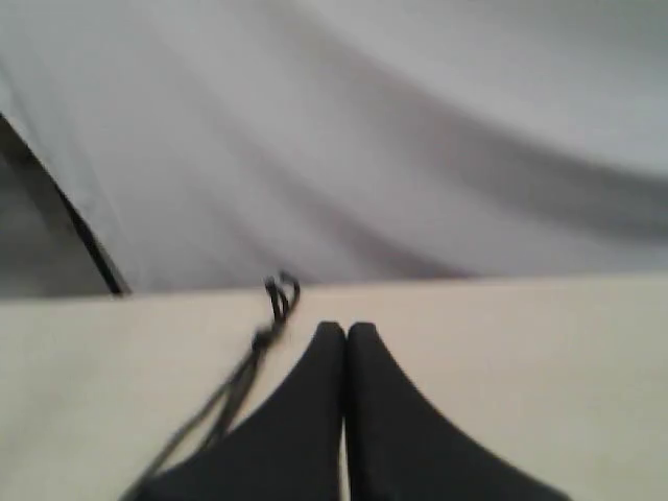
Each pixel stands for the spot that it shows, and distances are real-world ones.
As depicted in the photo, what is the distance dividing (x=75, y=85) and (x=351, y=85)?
413 millimetres

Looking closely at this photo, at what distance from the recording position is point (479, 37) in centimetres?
61.3

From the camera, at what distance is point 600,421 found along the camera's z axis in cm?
45.5

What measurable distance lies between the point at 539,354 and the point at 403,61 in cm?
37.7

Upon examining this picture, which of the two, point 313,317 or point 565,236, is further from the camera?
point 565,236

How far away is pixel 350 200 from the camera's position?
30.62 inches

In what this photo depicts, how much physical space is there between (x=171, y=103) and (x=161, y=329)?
0.320 meters

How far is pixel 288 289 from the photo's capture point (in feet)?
2.337

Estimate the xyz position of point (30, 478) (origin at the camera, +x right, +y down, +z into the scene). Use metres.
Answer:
(-0.308, 0.251, 0.527)

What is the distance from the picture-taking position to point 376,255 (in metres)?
0.829

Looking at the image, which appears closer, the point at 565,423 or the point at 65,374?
the point at 565,423

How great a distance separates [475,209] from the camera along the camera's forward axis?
2.448 ft

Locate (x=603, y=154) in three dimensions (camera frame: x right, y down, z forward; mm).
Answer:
(347, -99, 666)

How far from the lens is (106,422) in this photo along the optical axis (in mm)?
571

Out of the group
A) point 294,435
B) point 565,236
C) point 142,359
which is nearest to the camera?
point 294,435

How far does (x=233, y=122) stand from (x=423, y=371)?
0.433m

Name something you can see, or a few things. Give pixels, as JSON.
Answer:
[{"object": "cord", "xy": [263, 338]}]

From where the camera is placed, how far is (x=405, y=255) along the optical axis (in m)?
0.818
